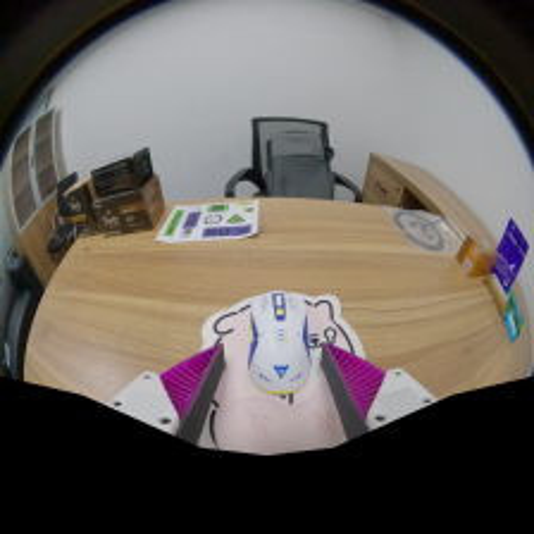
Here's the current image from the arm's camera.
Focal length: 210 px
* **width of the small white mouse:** 54 millimetres
